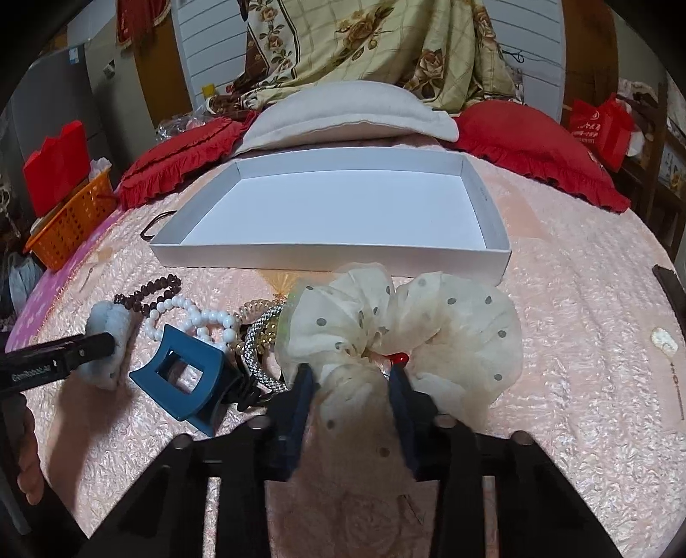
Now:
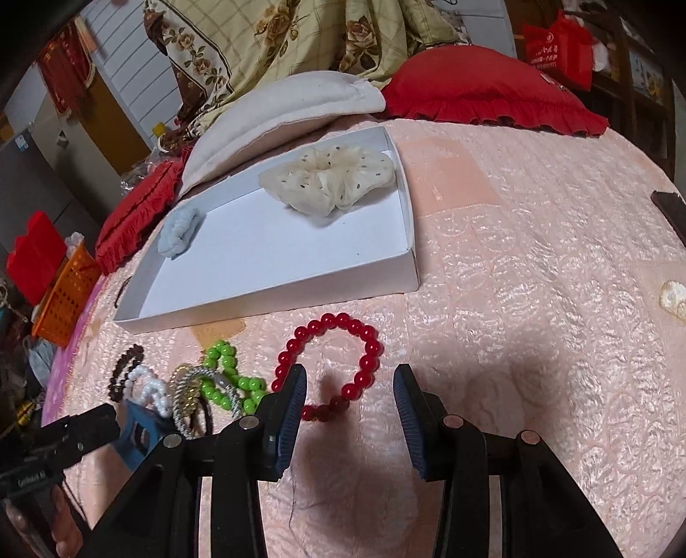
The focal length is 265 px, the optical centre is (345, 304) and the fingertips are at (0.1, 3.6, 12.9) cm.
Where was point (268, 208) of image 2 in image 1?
[336, 186]
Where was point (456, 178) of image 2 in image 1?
[518, 215]
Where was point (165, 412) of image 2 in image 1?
[224, 347]
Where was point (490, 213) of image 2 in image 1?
[544, 247]
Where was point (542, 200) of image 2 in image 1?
[577, 249]
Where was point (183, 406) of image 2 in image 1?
[258, 342]
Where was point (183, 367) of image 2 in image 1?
[259, 303]
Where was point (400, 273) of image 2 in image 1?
[488, 267]
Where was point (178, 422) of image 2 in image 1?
[250, 359]
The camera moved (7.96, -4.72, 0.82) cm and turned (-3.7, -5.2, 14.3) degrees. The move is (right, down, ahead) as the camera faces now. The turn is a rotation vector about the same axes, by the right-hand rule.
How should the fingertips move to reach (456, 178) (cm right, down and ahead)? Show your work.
In image 1: (518, 215)
Lens distortion: too large to triangulate
Estimated depth: about 20.0 cm
Right of the camera: about 9.8 cm
Down from the camera: about -11.1 cm
From the fingertips = (right, down, depth) - fingertips = (9.8, -11.1, 20.0) - (0.1, 3.6, 12.9) = (9.7, -14.7, 7.1) cm
Is that point where the fingertips would close? no
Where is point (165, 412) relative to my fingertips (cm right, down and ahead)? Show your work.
In image 1: (224, 347)
Lens distortion: too large to triangulate
Estimated depth: about 15.2 cm
Right of the camera: about -13.4 cm
Down from the camera: about 8.0 cm
From the fingertips = (right, down, depth) - fingertips = (-13.4, 8.0, 15.2) - (0.1, 3.6, 12.9) = (-13.5, 4.4, 2.3) cm
Is that point where the fingertips would close? no
